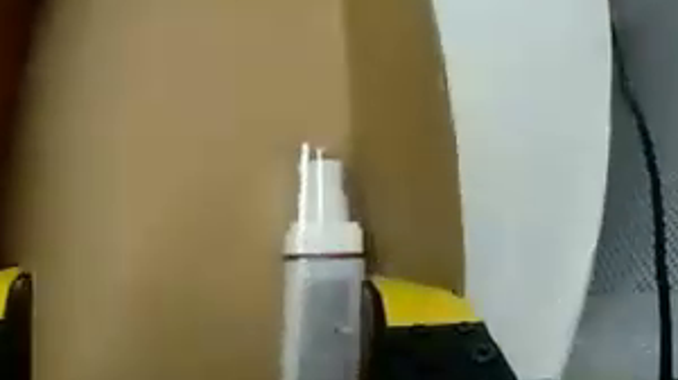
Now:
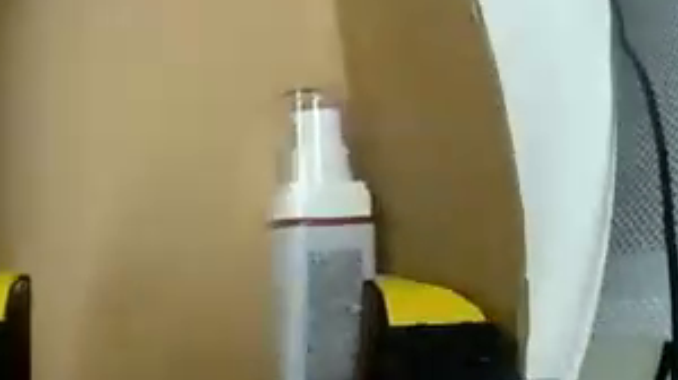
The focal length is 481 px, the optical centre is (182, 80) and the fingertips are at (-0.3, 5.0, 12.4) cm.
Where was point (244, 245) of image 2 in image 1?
[258, 267]
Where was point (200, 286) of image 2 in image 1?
[217, 299]
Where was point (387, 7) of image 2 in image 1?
[390, 67]
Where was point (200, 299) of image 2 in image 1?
[217, 311]
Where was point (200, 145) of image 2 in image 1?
[223, 178]
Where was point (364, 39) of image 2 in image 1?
[371, 92]
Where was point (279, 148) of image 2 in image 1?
[289, 189]
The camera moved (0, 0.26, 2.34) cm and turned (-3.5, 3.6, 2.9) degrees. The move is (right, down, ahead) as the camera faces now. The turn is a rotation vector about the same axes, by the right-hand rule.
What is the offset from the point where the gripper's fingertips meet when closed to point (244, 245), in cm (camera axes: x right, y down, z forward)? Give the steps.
In image 1: (258, 267)
Lens distortion: too large to triangulate
Depth ≈ 14.9 cm
Right of the camera ≈ 2.0 cm
Down from the camera ≈ 5.3 cm
From the fingertips = (right, down, depth) - fingertips = (2.0, 5.3, 14.9) - (-0.3, 5.0, 12.4) = (2.3, 0.3, 2.5) cm
Between the fingers? no
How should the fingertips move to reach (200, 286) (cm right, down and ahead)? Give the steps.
In image 1: (217, 299)
Lens distortion: too large to triangulate
Depth ≈ 14.5 cm
Right of the camera ≈ 0.6 cm
Down from the camera ≈ 6.6 cm
From the fingertips = (right, down, depth) - fingertips = (0.6, 6.6, 14.5) - (-0.3, 5.0, 12.4) = (0.9, 1.6, 2.1) cm
Between the fingers? no
